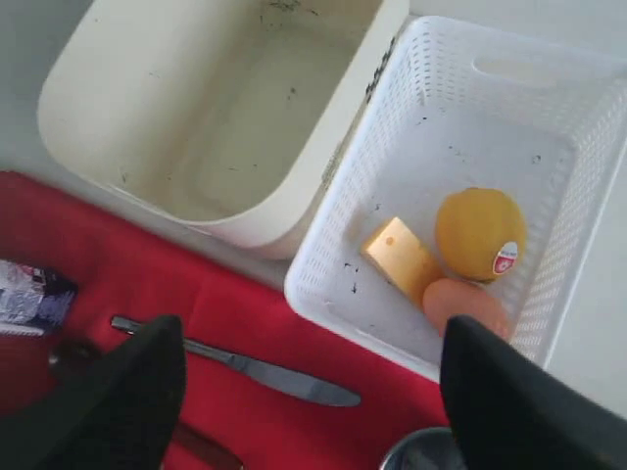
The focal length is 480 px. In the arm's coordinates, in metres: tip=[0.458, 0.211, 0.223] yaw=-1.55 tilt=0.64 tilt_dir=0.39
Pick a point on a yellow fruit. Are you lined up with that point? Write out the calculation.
Yellow fruit: pixel (480, 224)
Spot straight below the gripper: (380, 337)
Offset right in the picture ≈ 0.062 m
Offset up in the picture ≈ 0.071 m
Picture right, in the arm's axes = (cos(yaw), sin(yaw)) = (cos(-1.55), sin(-1.55)) = (0.021, -1.000)
Picture up, in the arm's axes = (-sin(yaw), cos(yaw)) = (1.000, 0.021)
Move = offset right × picture right + offset up × picture up = 0.062 × (0.021, -1.000) + 0.071 × (1.000, 0.021) = (0.072, -0.061) m
Target = tip + move = (0.458, 0.211) + (0.072, -0.061) = (0.530, 0.150) m
Distance to move = √(0.072² + (-0.061)²) = 0.094 m
Lined up (within 0.02 m)? 0.094 ≥ 0.02, so no
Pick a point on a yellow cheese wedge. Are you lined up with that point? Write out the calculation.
Yellow cheese wedge: pixel (395, 250)
Spot straight below the gripper: (380, 337)
Offset right in the picture ≈ 0.008 m
Offset up in the picture ≈ 0.058 m
Picture right, in the arm's axes = (cos(yaw), sin(yaw)) = (cos(-1.55), sin(-1.55)) = (0.021, -1.000)
Picture up, in the arm's axes = (-sin(yaw), cos(yaw)) = (1.000, 0.021)
Move = offset right × picture right + offset up × picture up = 0.008 × (0.021, -1.000) + 0.058 × (1.000, 0.021) = (0.058, -0.007) m
Target = tip + move = (0.458, 0.211) + (0.058, -0.007) = (0.516, 0.204) m
Distance to move = √(0.058² + (-0.007)²) = 0.058 m
Lined up (within 0.02 m)? 0.058 ≥ 0.02, so no
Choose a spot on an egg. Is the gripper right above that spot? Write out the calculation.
Egg: pixel (449, 298)
Spot straight below the gripper: (380, 337)
Offset right in the picture ≈ 0.042 m
Offset up in the picture ≈ 0.026 m
Picture right, in the arm's axes = (cos(yaw), sin(yaw)) = (cos(-1.55), sin(-1.55)) = (0.021, -1.000)
Picture up, in the arm's axes = (-sin(yaw), cos(yaw)) = (1.000, 0.021)
Move = offset right × picture right + offset up × picture up = 0.042 × (0.021, -1.000) + 0.026 × (1.000, 0.021) = (0.027, -0.041) m
Target = tip + move = (0.458, 0.211) + (0.027, -0.041) = (0.485, 0.170) m
Distance to move = √(0.027² + (-0.041)²) = 0.049 m
Lined up (within 0.02 m)? 0.049 ≥ 0.02, so no
